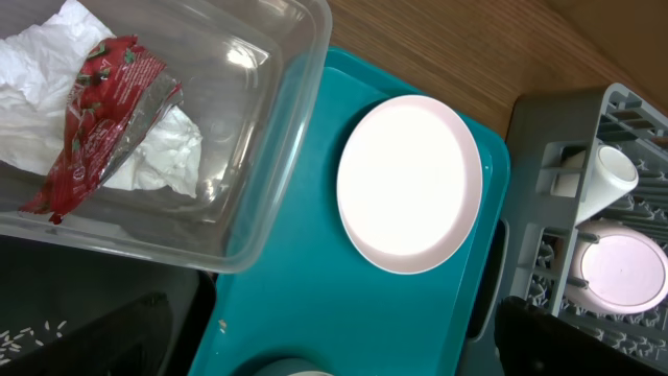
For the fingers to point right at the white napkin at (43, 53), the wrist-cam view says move up.
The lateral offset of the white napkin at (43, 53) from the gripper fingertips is 0.188 meters left.
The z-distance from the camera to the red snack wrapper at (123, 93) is 0.212 meters.
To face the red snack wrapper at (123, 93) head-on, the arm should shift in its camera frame up.
